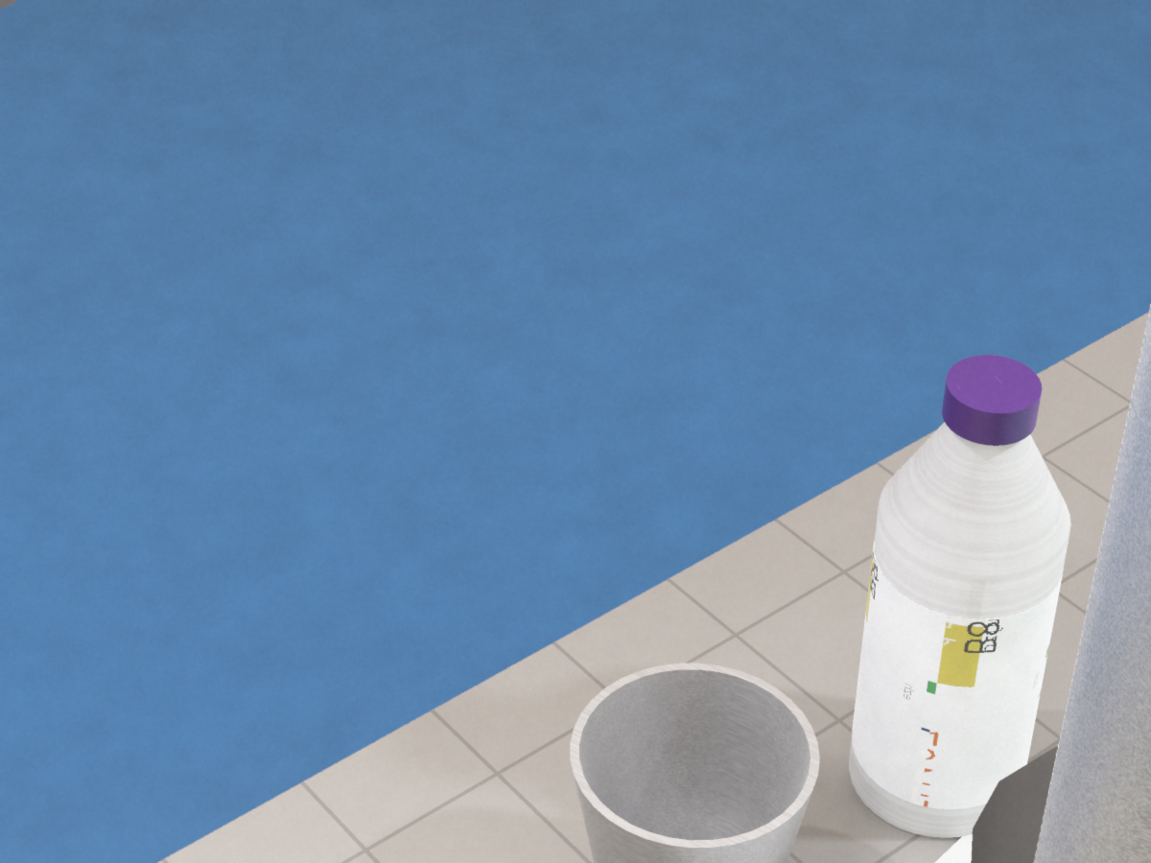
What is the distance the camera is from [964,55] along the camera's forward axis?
8.117ft

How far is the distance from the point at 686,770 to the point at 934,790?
8.7 cm

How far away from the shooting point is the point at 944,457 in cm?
74.3

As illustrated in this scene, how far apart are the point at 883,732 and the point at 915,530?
0.297ft

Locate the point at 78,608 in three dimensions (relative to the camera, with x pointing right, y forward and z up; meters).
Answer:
(-0.387, 1.810, -0.138)

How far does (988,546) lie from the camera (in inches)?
29.18

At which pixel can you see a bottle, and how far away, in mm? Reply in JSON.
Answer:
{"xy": [959, 607], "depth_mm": 753}

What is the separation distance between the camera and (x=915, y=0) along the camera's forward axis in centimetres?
256.5

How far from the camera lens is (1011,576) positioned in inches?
29.31

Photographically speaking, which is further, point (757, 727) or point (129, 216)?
point (129, 216)

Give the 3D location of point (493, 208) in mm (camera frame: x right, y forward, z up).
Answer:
(-79, 2244, 215)

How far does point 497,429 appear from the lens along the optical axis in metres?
1.98

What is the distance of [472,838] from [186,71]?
1739mm

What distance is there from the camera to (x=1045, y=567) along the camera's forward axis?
750 mm

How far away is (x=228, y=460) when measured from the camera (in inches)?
76.75

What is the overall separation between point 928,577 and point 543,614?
1071 mm

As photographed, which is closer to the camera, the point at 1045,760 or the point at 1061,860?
the point at 1061,860
